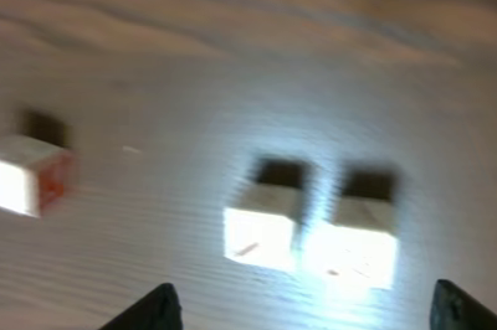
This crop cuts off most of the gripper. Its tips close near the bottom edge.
Q: How far apart are the jaw tips and the whitish block near (19,168)? Give it in cm. Digits only.
A: 17.9
